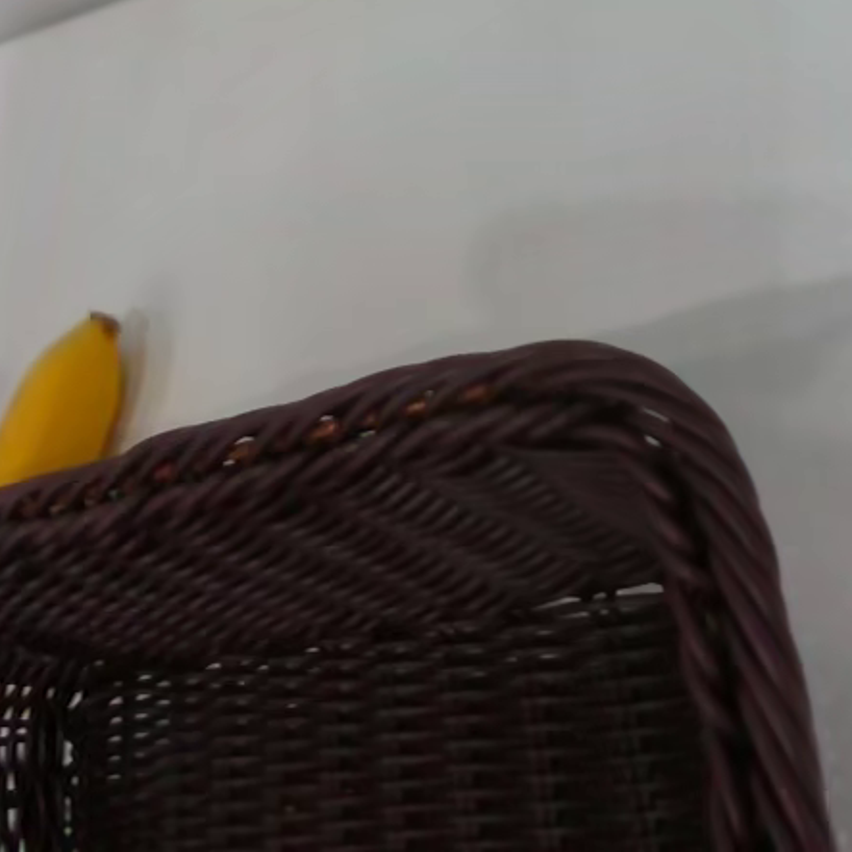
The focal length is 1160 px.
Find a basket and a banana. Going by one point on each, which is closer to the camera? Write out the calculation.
Basket: at (452, 602), depth ~ 31.9 cm
Banana: at (56, 427), depth ~ 43.6 cm
Compare the depths: 31.9 < 43.6
Answer: basket
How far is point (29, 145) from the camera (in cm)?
53.8
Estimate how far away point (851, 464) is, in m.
0.303
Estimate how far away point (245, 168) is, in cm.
45.8
